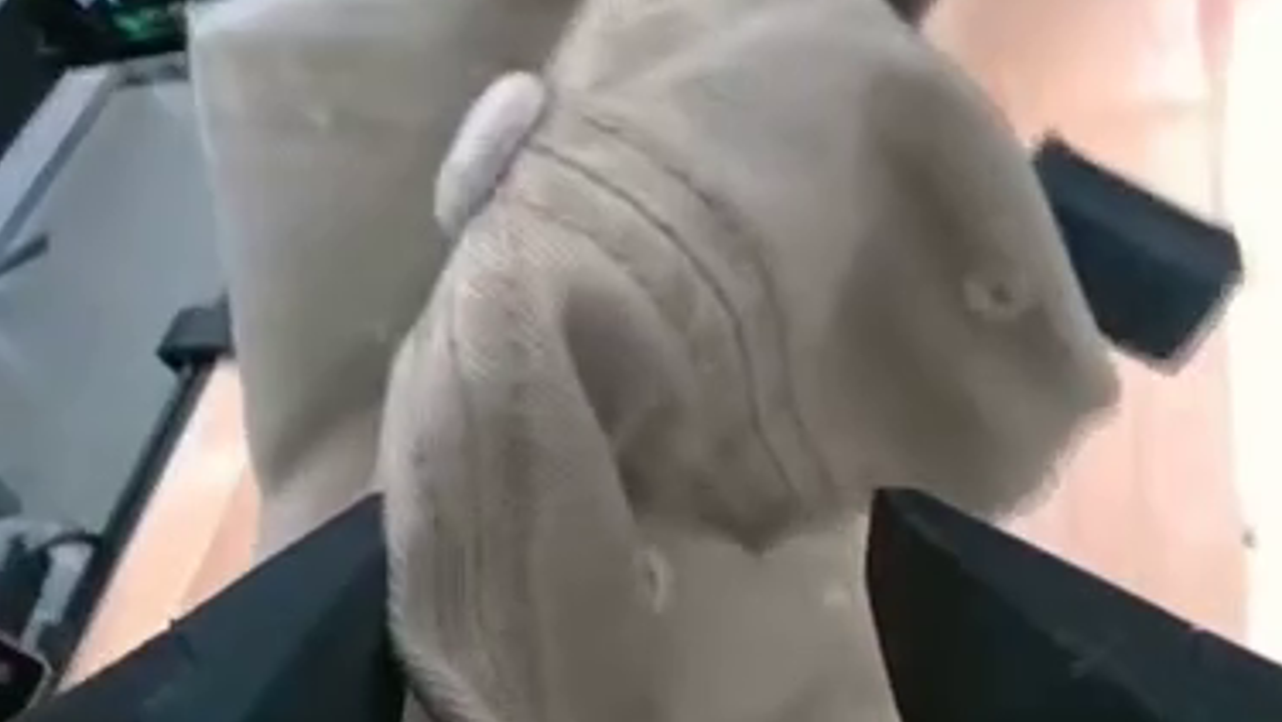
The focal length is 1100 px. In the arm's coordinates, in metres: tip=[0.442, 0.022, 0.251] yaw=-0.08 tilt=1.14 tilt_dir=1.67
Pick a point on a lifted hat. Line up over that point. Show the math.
Lifted hat: at (623, 340)
Going straight down, the gripper lands at: (635, 532)
Gap right in the picture ~ 0.005 m
Gap up in the picture ~ 0.007 m
Picture right, in the arm's axes = (cos(yaw), sin(yaw)) = (cos(-0.08), sin(-0.08)) = (0.997, -0.080)
Picture up, in the arm's axes = (-sin(yaw), cos(yaw)) = (0.080, 0.997)
Move = gap right * picture right + gap up * picture up = 0.005 * (0.997, -0.080) + 0.007 * (0.080, 0.997) = (0.006, 0.007) m
Goal = tip + move = (0.442, 0.022) + (0.006, 0.007) = (0.448, 0.029) m
Length of the move = sqrt(0.006**2 + 0.007**2) = 0.009 m
Lined up to begin with (within 0.02 m)? 0.009 < 0.02, so yes
